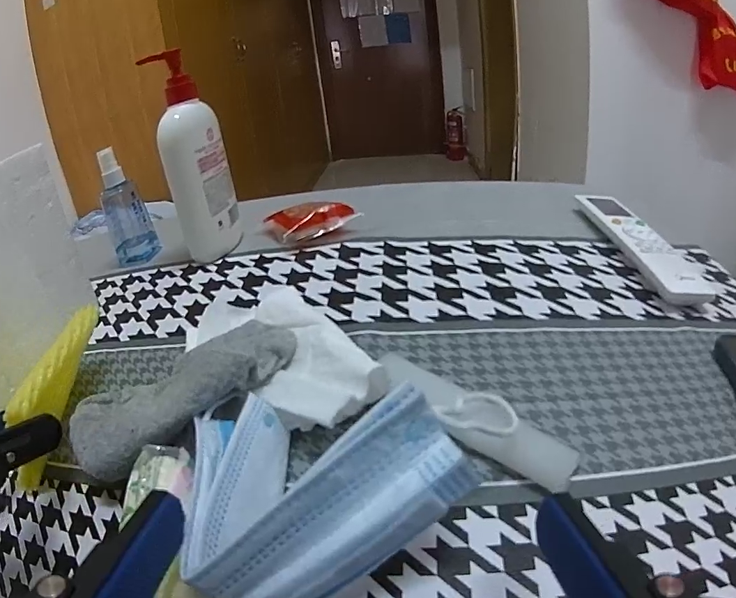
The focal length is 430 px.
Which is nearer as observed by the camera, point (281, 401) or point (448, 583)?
point (448, 583)

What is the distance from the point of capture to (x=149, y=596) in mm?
70

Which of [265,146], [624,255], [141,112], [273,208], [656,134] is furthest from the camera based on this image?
[265,146]

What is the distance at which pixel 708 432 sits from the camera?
0.157 metres

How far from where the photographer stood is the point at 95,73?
44.67 inches

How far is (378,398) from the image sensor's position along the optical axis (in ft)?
0.588

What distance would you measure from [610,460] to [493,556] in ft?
0.234

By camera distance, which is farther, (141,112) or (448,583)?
(141,112)

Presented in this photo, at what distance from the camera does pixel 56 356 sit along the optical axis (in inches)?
7.46

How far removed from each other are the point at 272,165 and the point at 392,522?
2.311 meters

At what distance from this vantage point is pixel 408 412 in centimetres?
10.9

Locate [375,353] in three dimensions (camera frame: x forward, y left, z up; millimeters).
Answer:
(234, -4, -30)

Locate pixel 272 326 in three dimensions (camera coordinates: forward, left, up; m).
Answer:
(0.232, 0.052, -0.015)

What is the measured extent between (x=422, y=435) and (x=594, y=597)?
0.202 feet

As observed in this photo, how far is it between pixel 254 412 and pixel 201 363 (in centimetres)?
3.3

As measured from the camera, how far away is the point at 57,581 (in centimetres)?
5.2

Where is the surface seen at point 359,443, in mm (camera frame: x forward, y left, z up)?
(106, 2, -37)

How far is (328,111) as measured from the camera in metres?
3.534

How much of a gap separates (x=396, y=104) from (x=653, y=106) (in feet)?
9.118

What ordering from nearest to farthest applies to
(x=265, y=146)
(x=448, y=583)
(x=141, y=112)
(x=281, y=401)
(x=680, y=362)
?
1. (x=448, y=583)
2. (x=281, y=401)
3. (x=680, y=362)
4. (x=141, y=112)
5. (x=265, y=146)

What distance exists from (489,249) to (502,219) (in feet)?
0.226

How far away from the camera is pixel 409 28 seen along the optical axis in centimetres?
309.1

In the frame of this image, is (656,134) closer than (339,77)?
Yes
